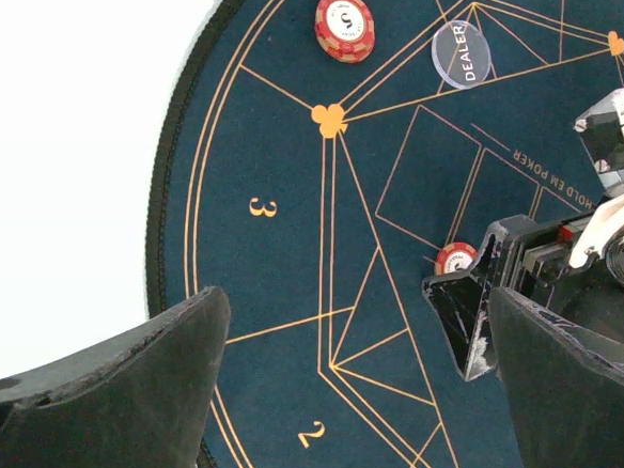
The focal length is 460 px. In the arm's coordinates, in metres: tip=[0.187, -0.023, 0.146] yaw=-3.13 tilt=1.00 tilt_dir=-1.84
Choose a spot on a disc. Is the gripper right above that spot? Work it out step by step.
Disc: at (343, 19)
Where the gripper would land: (264, 287)
Offset right in the picture ≈ 0.048 m
Offset up in the picture ≈ 0.171 m
Picture right, in the arm's axes = (cos(yaw), sin(yaw)) = (cos(-3.13), sin(-3.13)) = (-1.000, -0.012)
Picture up, in the arm's axes = (-sin(yaw), cos(yaw)) = (0.012, -1.000)
Move = offset right × picture right + offset up × picture up = 0.048 × (-1.000, -0.012) + 0.171 × (0.012, -1.000) = (-0.046, -0.172) m
Goal = tip + move = (0.187, -0.023) + (-0.046, -0.172) = (0.141, -0.195) m
Length of the move = √((-0.046)² + (-0.172)²) = 0.178 m
Lined up (within 0.02 m)? 0.178 ≥ 0.02, so no
